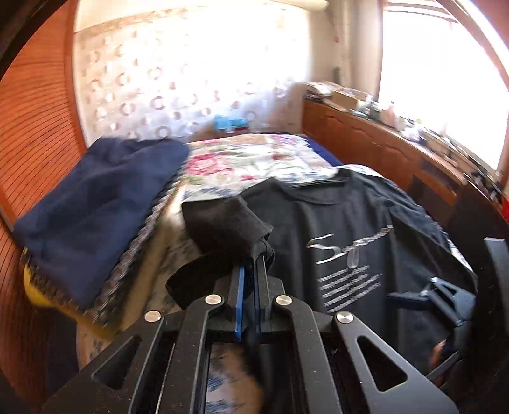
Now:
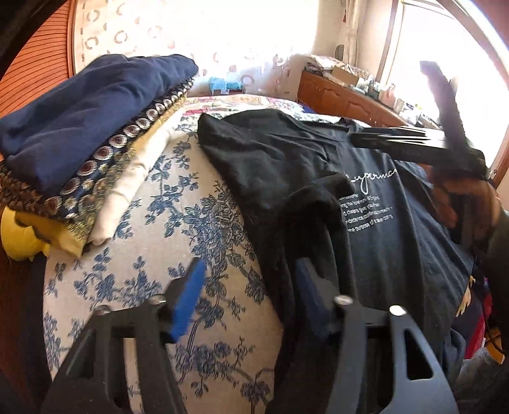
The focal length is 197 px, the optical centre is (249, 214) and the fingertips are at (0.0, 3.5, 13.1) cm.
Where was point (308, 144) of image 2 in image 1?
[299, 217]
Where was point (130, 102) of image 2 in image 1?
[131, 219]
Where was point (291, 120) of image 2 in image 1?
[284, 190]
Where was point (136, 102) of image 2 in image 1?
[135, 216]
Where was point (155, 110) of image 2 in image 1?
[152, 215]
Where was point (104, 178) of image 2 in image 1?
[124, 289]
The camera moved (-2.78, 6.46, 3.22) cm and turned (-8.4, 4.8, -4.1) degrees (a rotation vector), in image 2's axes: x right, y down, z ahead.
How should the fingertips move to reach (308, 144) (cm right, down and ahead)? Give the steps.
Match in image 1: (299, 217)
Lens distortion: too large to triangulate
Estimated depth: about 23.8 cm
Right of the camera: about 7.7 cm
Down from the camera: about -9.2 cm
From the fingertips = (right, down, depth) - fingertips = (7.7, -9.2, 23.8) - (0.0, 3.5, 13.1) = (7.7, -12.7, 10.7) cm
Between the fingers? no
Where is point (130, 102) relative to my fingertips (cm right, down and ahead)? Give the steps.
Match in image 1: (131, 219)
Lens distortion: too large to triangulate
Estimated depth: about 12.2 cm
Right of the camera: about -9.9 cm
Down from the camera: about -9.4 cm
From the fingertips = (right, down, depth) - fingertips = (-9.9, -9.4, 12.2) - (0.0, 3.5, 13.1) = (-9.9, -12.9, -0.9) cm
Between the fingers? no
